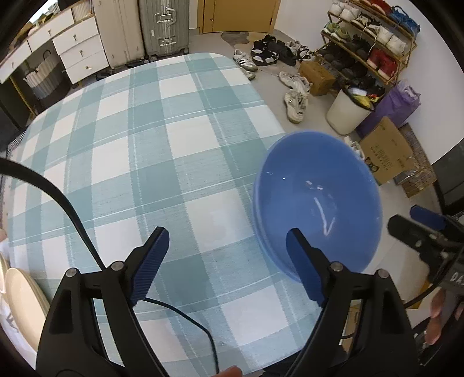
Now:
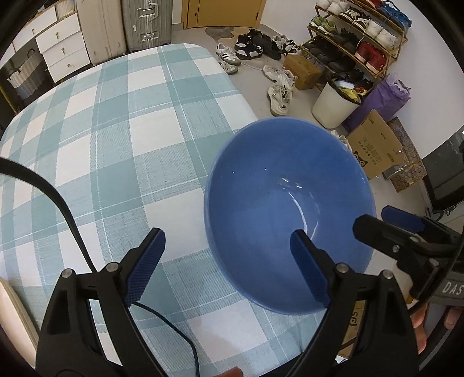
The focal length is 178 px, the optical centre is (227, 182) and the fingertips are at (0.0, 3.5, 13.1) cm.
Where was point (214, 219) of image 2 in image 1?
[251, 215]
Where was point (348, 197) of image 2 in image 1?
[359, 198]
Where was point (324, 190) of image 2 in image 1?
[340, 192]
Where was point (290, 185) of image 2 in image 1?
[312, 187]
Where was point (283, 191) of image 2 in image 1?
[306, 192]
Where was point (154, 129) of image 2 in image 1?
[191, 134]
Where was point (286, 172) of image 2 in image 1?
[308, 175]
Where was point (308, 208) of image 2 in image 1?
[326, 207]
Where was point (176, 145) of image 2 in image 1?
[213, 149]
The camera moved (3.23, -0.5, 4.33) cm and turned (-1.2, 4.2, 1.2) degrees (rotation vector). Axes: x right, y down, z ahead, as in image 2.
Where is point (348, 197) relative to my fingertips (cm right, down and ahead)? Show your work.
Same point in image 1: (359, 198)
Lens distortion: too large to triangulate
Estimated depth ≈ 21.2 cm
Right of the camera ≈ 17.4 cm
Down from the camera ≈ 2.2 cm
Offset = (right, down, depth) - fingertips = (17.4, 2.2, 21.2) - (0.0, 3.5, 13.1) = (17.4, -1.3, 8.1) cm
If I closed now, would that point be between the fingertips? no
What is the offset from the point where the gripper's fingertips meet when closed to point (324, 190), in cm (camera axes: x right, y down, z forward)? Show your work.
Same point in image 1: (340, 192)
Lens distortion: too large to triangulate
Estimated depth ≈ 24.0 cm
Right of the camera ≈ 14.6 cm
Down from the camera ≈ 1.1 cm
Offset = (right, down, depth) - fingertips = (14.6, 1.1, 24.0) - (0.0, 3.5, 13.1) = (14.6, -2.4, 10.9) cm
If I closed now, would that point be between the fingertips? no
